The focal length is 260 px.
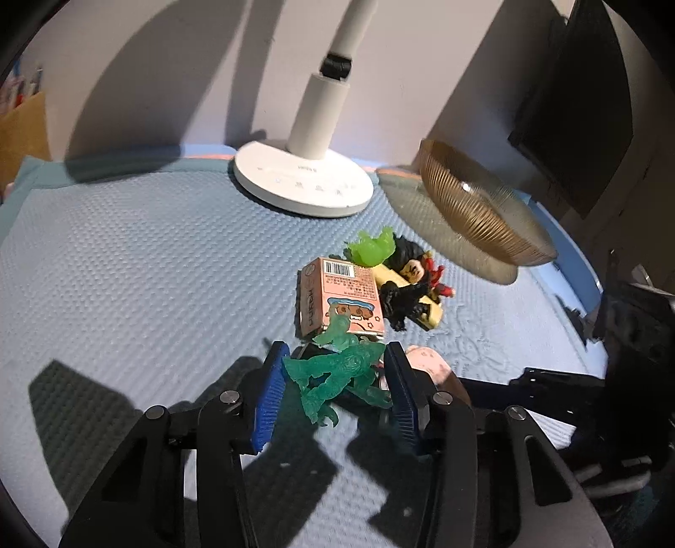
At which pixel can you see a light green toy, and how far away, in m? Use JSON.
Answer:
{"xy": [371, 249], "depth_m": 0.178}

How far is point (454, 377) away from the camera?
13.8 cm

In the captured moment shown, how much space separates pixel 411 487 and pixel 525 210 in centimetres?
47.9

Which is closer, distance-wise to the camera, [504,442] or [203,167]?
[504,442]

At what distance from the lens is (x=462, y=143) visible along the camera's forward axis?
0.415 m

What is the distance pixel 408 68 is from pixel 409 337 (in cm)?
36.4

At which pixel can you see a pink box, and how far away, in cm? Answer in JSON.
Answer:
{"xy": [342, 299], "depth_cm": 15.5}

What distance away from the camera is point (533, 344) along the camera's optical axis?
23.2 centimetres

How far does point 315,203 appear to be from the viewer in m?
0.218

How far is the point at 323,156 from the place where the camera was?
28.5 centimetres

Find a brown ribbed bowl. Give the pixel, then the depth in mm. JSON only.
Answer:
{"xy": [477, 211], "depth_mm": 240}

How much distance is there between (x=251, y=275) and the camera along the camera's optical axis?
16.8 centimetres

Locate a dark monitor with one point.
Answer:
(578,106)

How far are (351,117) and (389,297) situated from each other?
289 mm

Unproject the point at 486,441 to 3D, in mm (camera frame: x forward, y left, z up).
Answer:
(61, -49, -52)

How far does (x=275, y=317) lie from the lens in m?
0.155

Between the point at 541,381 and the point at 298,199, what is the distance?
0.795ft

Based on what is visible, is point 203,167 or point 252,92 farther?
point 252,92

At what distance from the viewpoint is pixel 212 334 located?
0.133 m

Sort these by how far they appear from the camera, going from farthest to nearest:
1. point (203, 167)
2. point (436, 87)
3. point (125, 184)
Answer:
1. point (436, 87)
2. point (203, 167)
3. point (125, 184)

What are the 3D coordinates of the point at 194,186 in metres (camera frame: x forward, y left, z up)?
(0.202, 0.130, 0.088)
